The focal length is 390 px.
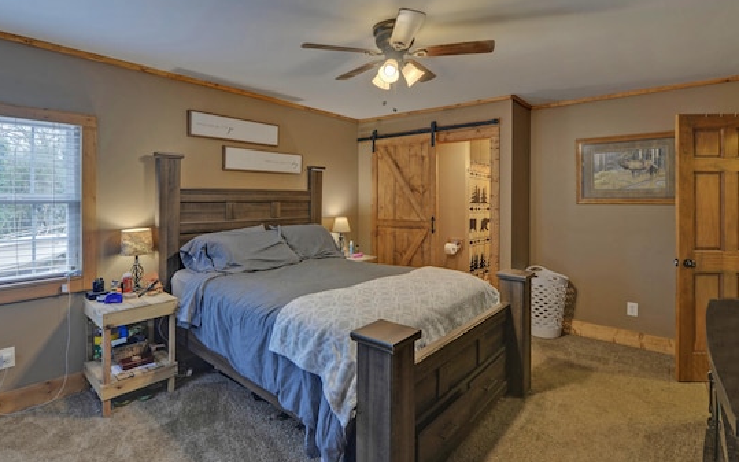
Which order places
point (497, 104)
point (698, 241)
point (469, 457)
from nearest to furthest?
point (469, 457), point (698, 241), point (497, 104)

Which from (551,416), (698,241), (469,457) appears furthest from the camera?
(698,241)

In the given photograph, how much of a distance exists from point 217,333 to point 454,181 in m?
3.89

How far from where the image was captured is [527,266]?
456cm

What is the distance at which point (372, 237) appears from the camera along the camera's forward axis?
5416mm

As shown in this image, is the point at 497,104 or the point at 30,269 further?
the point at 497,104

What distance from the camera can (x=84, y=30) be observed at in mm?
2447

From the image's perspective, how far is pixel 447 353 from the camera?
213 centimetres

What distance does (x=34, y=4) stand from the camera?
210 cm

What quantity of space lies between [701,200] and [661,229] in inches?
31.6

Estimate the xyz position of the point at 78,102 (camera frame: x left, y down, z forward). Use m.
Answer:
(2.16, -0.96, 2.81)

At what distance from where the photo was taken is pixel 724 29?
252 centimetres

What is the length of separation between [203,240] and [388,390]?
2.29 m

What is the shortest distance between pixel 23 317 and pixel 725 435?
11.8 ft

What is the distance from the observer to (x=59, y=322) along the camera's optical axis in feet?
9.20

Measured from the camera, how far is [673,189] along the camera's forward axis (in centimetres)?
380

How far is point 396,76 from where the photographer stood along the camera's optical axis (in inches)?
93.7

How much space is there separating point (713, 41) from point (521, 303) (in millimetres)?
2202

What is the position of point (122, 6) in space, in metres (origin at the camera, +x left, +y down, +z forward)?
(1.41, -1.28, 2.15)

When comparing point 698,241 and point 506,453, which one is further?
point 698,241

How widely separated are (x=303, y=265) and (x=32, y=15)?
2465 mm

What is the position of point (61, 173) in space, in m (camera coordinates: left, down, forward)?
(2.25, -0.42, 2.78)
